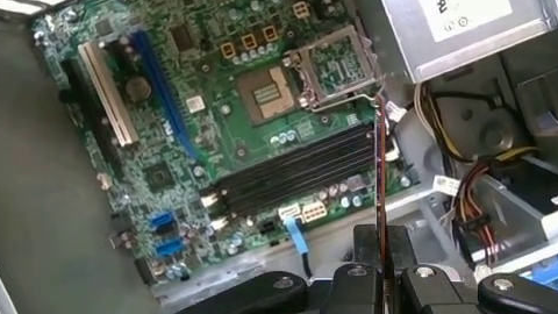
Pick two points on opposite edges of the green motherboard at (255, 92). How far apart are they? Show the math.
Physical size ≈ 24.8 cm
Edges: (90, 155), (369, 49)
Apparent size = √((369 − 90)² + (155 − 49)²) = 298 px
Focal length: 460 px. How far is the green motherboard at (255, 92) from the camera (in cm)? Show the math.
Distance = focal length × physical size / apparent size = 460 × 24.8 / 298 = 38.3 cm
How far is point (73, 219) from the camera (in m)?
0.34
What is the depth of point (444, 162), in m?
0.38
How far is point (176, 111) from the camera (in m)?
0.37
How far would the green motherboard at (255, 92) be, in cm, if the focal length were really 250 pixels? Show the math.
Distance = focal length × physical size / apparent size = 250 × 24.8 / 298 = 20.8 cm
